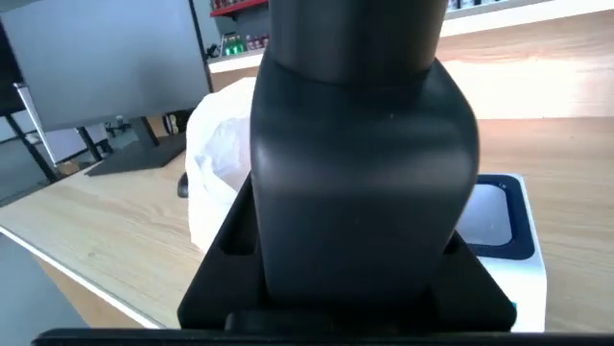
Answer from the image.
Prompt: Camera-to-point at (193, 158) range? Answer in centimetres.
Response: 42.7

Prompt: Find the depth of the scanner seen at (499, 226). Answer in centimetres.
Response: 22.2

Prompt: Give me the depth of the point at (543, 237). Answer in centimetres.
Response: 29.1

